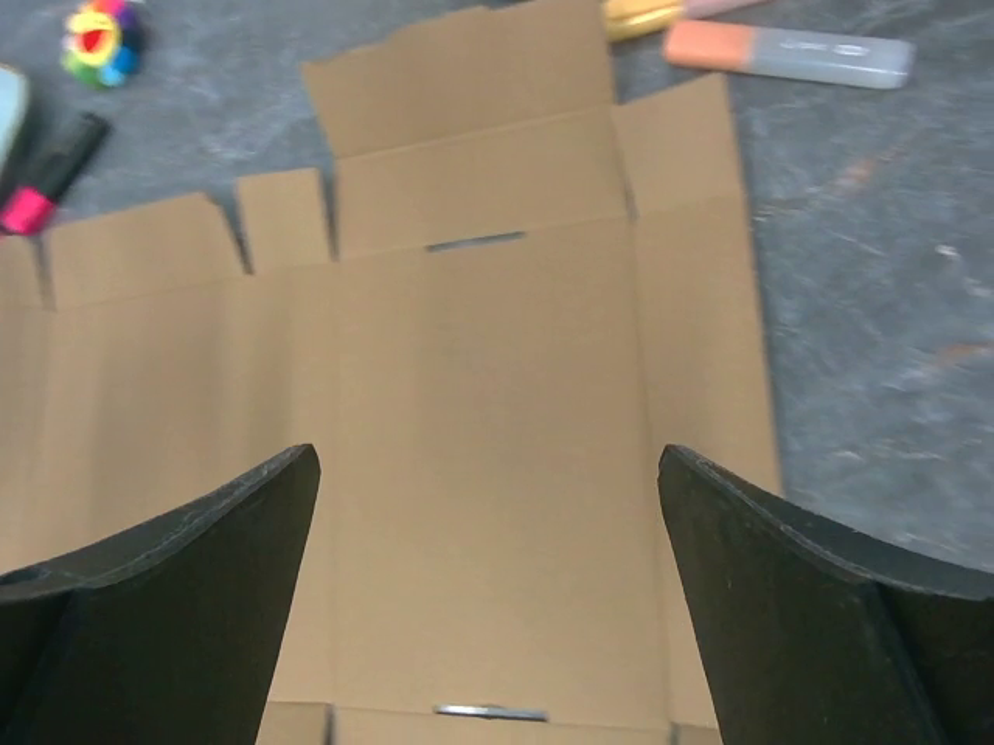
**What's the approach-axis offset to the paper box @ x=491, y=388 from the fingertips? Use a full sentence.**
The axial distance from the jaws to the paper box @ x=491, y=388 is 13.2cm.

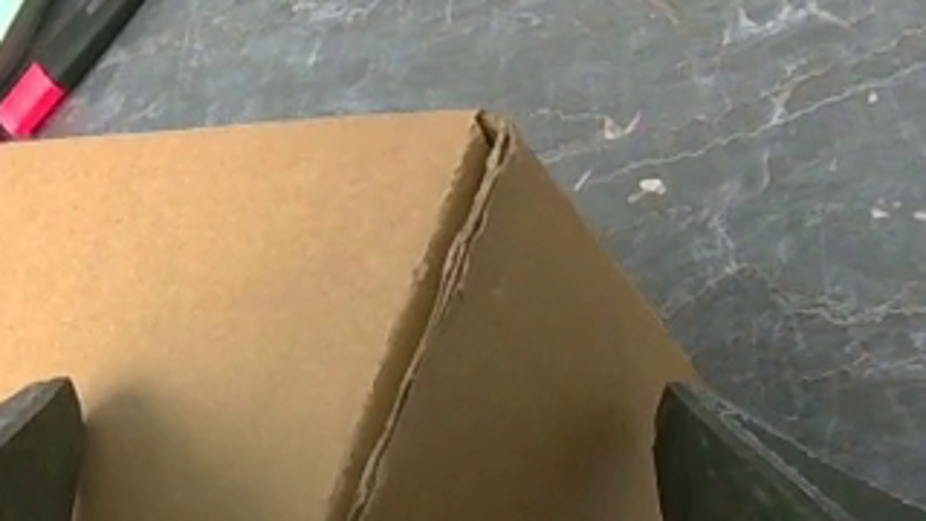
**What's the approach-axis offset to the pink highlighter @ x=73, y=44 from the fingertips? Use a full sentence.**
The axial distance from the jaws to the pink highlighter @ x=73, y=44 is 33.4cm.

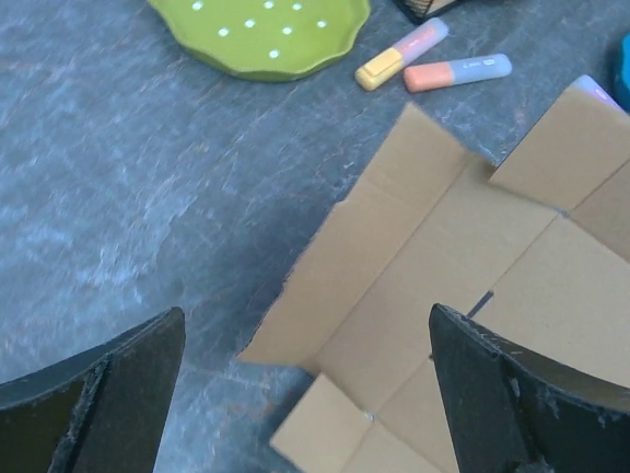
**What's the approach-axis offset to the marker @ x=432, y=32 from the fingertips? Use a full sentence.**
The axial distance from the jaws to the marker @ x=432, y=32 is 35.3cm.

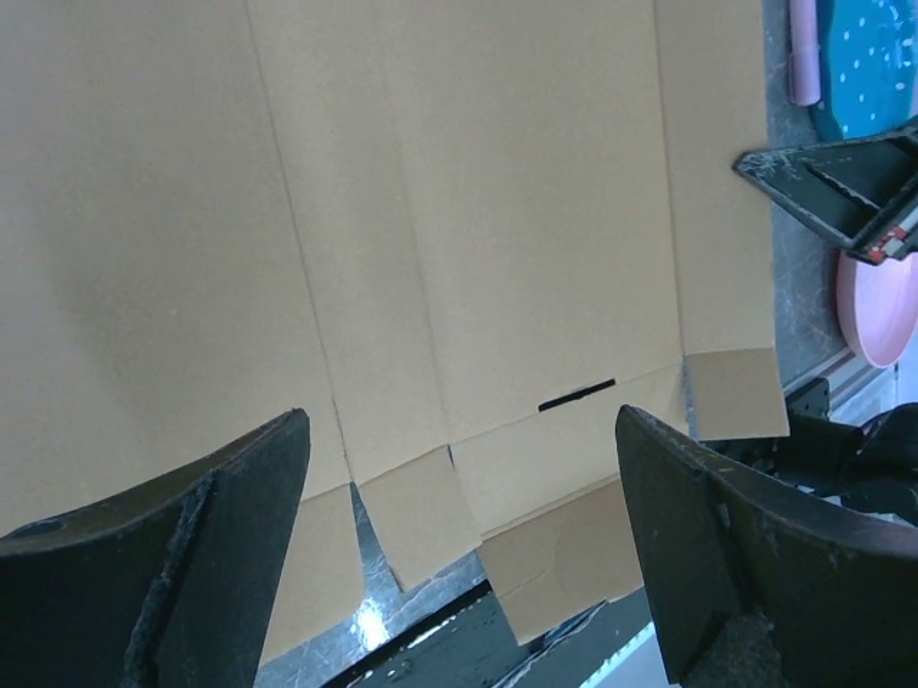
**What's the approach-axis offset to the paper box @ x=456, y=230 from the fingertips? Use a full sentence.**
The axial distance from the jaws to the paper box @ x=456, y=230 is 15.3cm.

